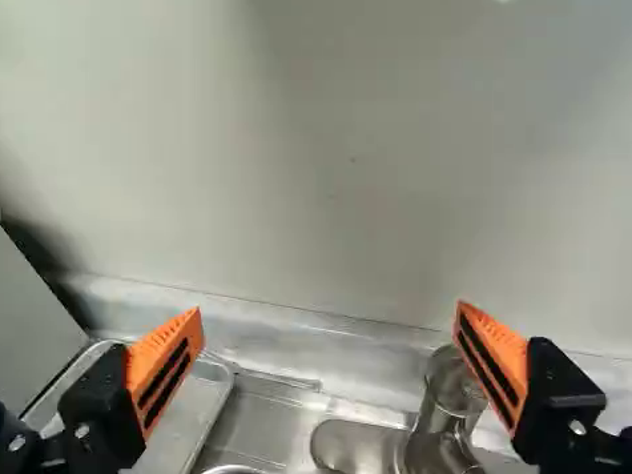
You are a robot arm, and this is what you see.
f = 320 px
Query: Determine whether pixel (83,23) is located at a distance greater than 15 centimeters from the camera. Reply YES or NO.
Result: YES
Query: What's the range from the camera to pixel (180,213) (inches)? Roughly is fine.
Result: approximately 14 inches
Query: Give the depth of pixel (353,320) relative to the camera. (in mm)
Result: approximately 391 millimeters
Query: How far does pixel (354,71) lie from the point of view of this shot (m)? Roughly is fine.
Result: approximately 0.23 meters
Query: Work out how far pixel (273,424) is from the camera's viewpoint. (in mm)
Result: approximately 388 millimeters
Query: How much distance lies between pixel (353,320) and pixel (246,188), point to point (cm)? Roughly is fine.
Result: approximately 20 centimeters
